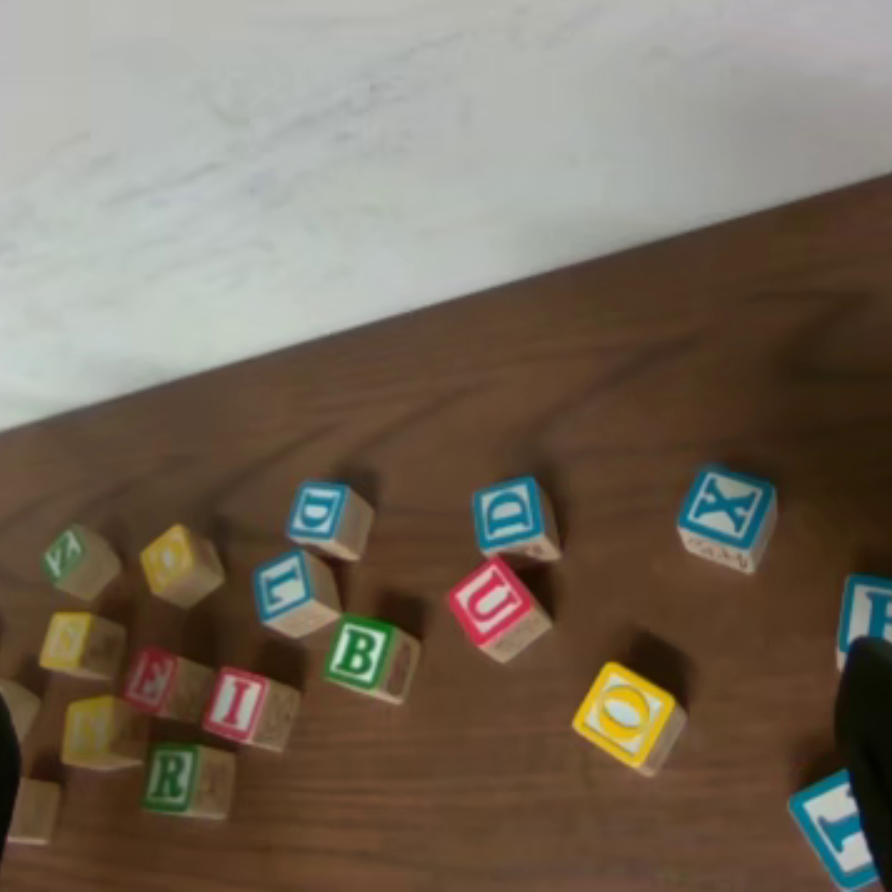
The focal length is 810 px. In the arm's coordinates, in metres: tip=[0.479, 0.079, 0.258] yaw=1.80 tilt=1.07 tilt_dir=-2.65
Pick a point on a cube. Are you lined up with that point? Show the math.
Cube: pixel (495, 608)
Spot straight below the gripper: below the image
Error right in the image ≈ -0.063 m
Error up in the image ≈ 0.107 m
Image right, in the arm's axes = (cos(yaw), sin(yaw)) = (cos(1.80), sin(1.80)) = (-0.227, 0.974)
Image up, in the arm's axes = (-sin(yaw), cos(yaw)) = (-0.974, -0.227)
Move = error right · image right + error up · image up = -0.063 · (-0.227, 0.974) + 0.107 · (-0.974, -0.227) = (-0.090, -0.086) m
Goal = tip + move = (0.479, 0.079) + (-0.090, -0.086) = (0.389, -0.007) m
Length of the move = √((-0.090)² + (-0.086)²) = 0.124 m
Lined up (within 0.02 m)? 0.124 ≥ 0.02, so no
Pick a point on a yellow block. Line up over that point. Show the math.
Yellow block: pixel (68, 625)
Spot straight below the gripper: below the image
Error right in the image ≈ -0.314 m
Error up in the image ≈ 0.137 m
Image right, in the arm's axes = (cos(yaw), sin(yaw)) = (cos(1.80), sin(1.80)) = (-0.227, 0.974)
Image up, in the arm's axes = (-sin(yaw), cos(yaw)) = (-0.974, -0.227)
Move = error right · image right + error up · image up = -0.314 · (-0.227, 0.974) + 0.137 · (-0.974, -0.227) = (-0.062, -0.337) m
Goal = tip + move = (0.479, 0.079) + (-0.062, -0.337) = (0.417, -0.258) m
Length of the move = √((-0.062)² + (-0.337)²) = 0.343 m
Lined up to begin with (within 0.02 m)? 0.343 ≥ 0.02, so no
